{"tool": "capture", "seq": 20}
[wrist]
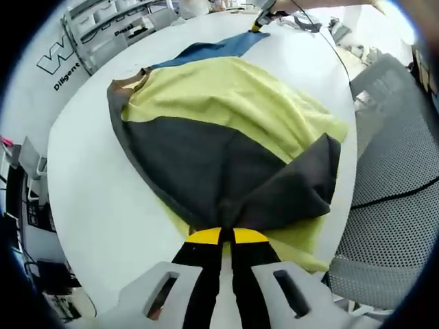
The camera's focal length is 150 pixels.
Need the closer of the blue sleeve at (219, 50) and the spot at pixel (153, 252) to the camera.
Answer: The spot at pixel (153, 252).
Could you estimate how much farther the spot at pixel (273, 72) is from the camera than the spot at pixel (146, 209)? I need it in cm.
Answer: 8.0 cm.
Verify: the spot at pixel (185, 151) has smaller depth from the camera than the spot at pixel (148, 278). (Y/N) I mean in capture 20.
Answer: N.
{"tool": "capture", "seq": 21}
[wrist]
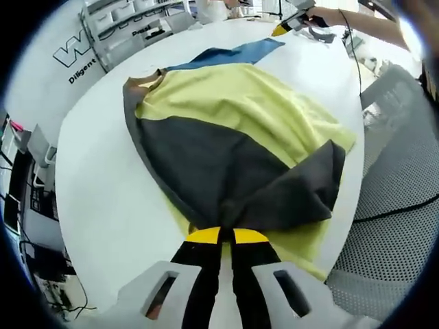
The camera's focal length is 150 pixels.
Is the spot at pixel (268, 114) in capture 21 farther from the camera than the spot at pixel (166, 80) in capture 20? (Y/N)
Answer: N.
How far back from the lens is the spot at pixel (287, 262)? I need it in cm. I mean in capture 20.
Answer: 5.6 cm.
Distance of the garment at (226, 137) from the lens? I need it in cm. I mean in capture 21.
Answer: 16.0 cm.
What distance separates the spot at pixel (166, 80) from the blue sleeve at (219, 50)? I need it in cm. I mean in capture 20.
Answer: 16.0 cm.
